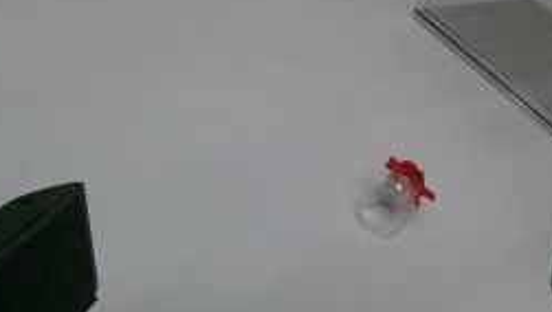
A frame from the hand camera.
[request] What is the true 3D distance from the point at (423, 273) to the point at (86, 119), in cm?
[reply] About 17.4 cm.
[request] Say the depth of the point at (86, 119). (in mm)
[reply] Around 236 mm.
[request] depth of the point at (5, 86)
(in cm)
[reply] Its depth is about 24.3 cm.
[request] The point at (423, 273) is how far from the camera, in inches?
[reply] It's roughly 8.0 in from the lens.
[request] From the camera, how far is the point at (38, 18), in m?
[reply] Looks like 0.289 m.
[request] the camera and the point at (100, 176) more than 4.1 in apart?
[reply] Yep
